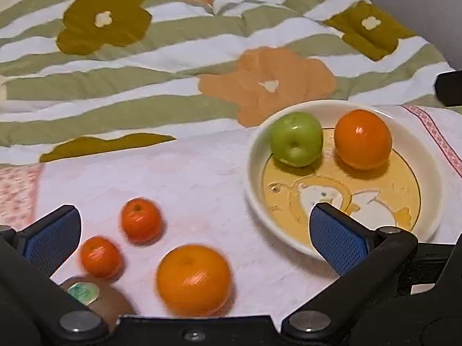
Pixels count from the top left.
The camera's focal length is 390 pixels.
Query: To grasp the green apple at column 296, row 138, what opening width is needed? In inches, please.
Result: 2.1
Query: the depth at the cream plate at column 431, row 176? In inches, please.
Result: 13.0
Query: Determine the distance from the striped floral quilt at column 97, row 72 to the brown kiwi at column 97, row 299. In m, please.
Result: 0.650
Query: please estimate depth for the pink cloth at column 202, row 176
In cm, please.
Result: 38.8
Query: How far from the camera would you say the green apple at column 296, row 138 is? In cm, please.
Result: 35.7
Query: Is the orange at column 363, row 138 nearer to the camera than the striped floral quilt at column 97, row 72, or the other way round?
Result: orange
